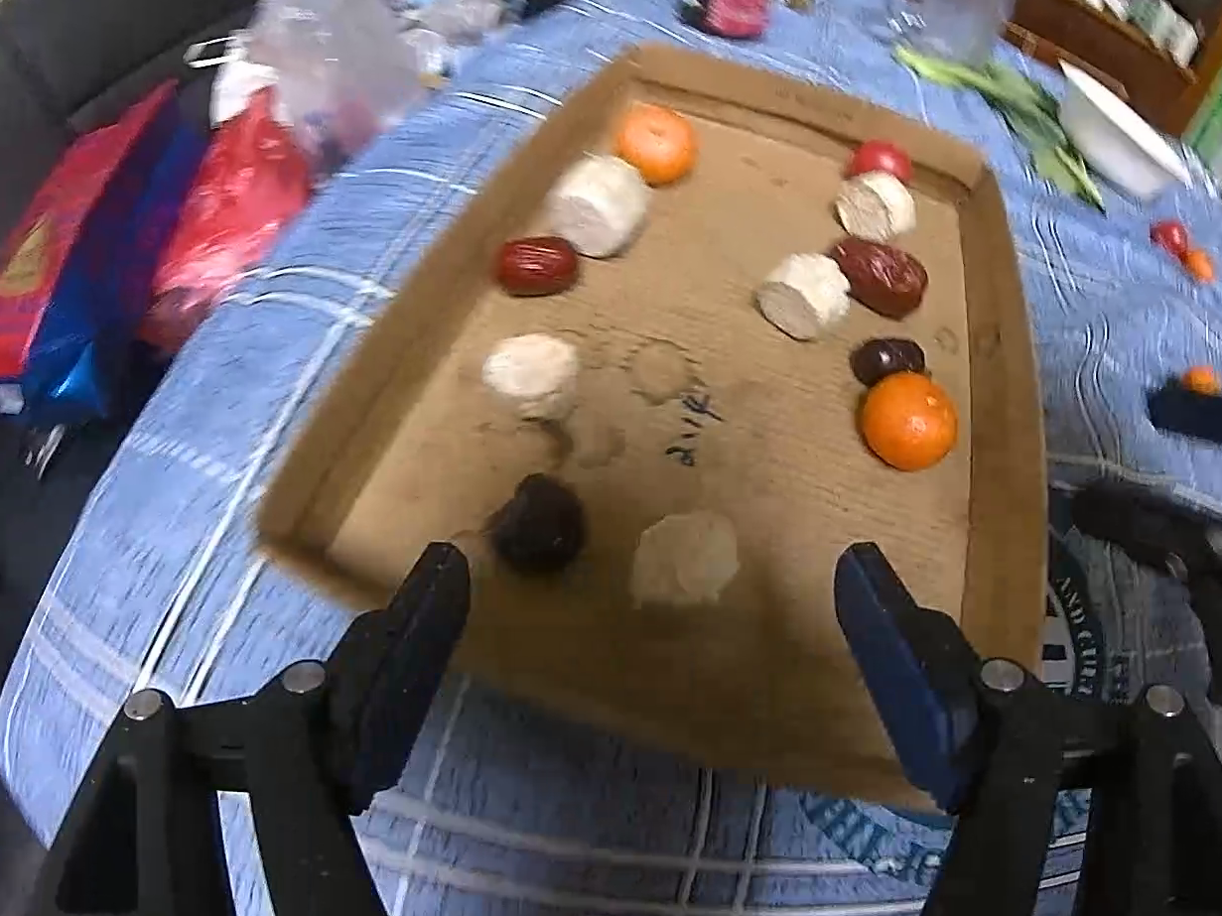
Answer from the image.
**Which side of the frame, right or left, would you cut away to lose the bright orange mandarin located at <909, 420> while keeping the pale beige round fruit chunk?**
Right.

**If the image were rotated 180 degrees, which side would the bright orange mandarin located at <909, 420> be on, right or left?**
Left.

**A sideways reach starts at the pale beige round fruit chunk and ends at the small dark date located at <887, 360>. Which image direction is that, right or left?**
Right.

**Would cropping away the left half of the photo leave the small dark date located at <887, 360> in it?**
Yes.

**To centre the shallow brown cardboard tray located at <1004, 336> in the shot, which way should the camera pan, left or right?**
Right.

